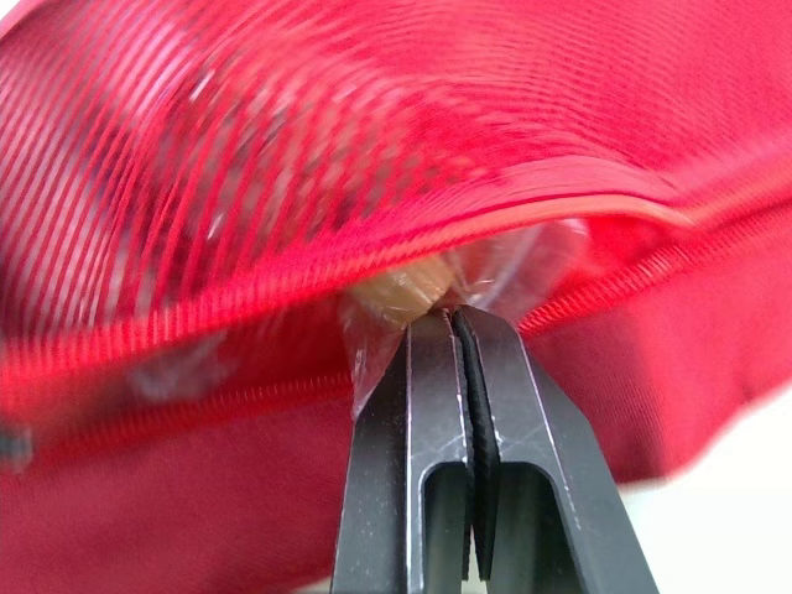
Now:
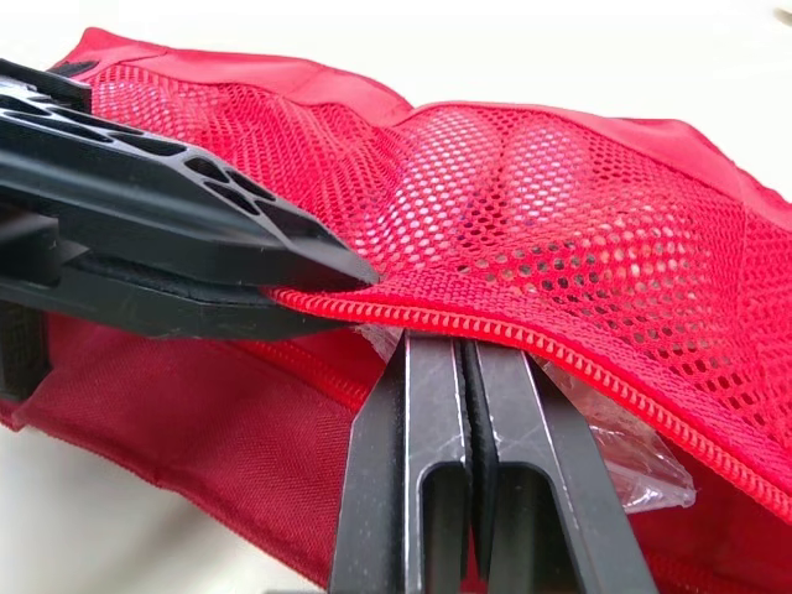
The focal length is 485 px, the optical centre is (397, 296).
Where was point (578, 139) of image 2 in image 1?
out of view
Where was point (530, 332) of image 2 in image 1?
moved
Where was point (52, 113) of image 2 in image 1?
out of view
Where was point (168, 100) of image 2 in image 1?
out of view
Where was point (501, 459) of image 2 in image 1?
on the gripper
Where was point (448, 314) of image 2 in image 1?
moved
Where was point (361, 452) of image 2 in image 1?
on the gripper
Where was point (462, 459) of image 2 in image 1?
on the gripper
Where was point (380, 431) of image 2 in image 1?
on the gripper
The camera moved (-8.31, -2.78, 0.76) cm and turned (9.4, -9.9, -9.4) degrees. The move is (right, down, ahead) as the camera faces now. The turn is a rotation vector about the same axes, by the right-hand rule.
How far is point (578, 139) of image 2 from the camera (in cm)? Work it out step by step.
In image 1: out of view, so can't triangulate
Depth ~ 14.7 cm
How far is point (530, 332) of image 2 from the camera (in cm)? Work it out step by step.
In image 1: it moved, so can't triangulate
Depth ~ 7.4 cm
